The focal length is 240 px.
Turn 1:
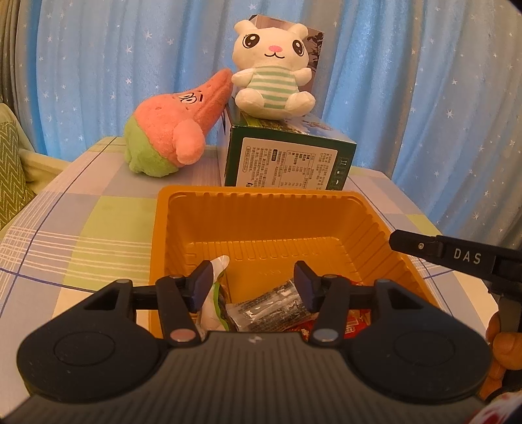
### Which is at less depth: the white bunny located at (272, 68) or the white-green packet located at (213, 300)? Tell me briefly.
The white-green packet, by the look of it.

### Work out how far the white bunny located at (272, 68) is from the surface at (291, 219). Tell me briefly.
Roughly 216mm.

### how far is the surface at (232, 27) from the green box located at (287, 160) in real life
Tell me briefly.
roughly 467mm

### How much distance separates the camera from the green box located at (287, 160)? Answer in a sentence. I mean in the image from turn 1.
The green box located at (287, 160) sits about 355mm away.

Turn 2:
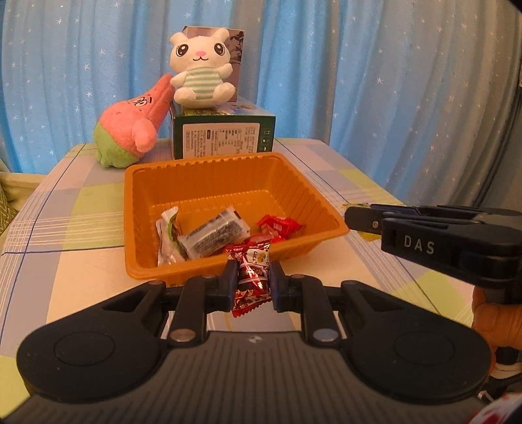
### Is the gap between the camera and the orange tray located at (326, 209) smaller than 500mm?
Yes.

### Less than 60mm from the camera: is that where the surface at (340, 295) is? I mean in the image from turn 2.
No.

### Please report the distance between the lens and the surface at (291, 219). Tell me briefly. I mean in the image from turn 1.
311mm.

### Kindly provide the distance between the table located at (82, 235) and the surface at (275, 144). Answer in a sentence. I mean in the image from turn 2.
It comes to 550mm.

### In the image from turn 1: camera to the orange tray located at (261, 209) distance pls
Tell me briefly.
Estimated at 292mm.

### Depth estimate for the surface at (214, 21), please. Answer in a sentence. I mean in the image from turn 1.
It's about 537mm away.

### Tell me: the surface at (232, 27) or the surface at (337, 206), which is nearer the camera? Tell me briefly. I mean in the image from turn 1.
the surface at (337, 206)

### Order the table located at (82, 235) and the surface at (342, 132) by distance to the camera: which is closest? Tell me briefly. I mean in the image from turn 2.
Going with the table located at (82, 235).

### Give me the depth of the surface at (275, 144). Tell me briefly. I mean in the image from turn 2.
Depth: 688mm.

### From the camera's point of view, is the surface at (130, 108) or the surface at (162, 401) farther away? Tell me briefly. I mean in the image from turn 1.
The surface at (130, 108).

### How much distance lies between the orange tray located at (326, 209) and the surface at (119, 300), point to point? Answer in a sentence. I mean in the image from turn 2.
They're about 300mm apart.

